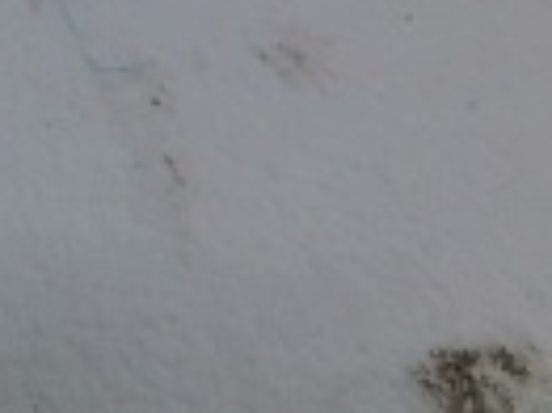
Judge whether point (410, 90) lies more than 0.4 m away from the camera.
No.
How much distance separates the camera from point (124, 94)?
Roughly 0.178 m.
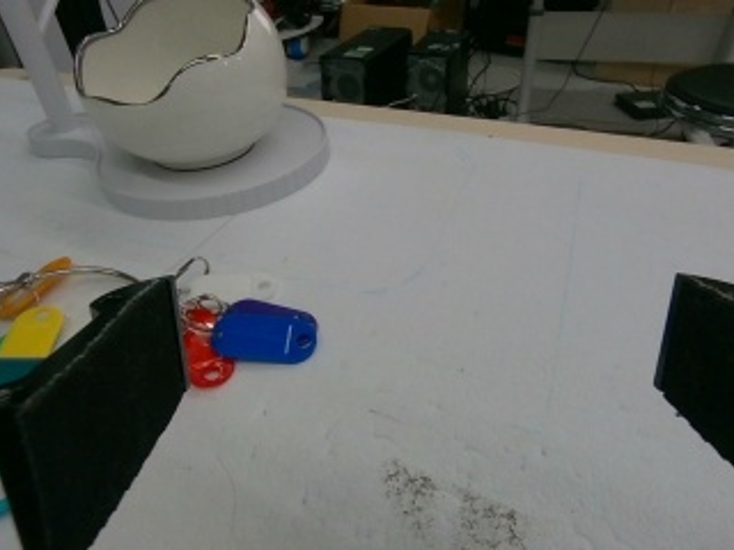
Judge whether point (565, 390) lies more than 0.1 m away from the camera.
Yes.
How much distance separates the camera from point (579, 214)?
Roughly 0.299 m.
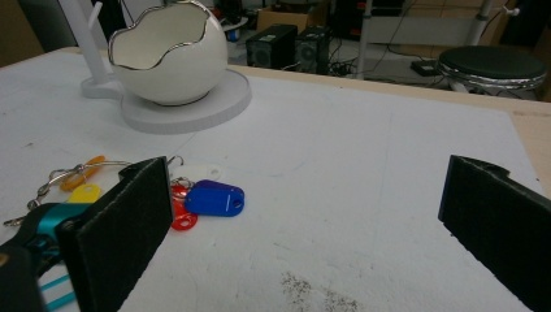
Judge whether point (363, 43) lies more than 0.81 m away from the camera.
Yes.
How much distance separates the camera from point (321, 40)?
Roughly 1.686 m.
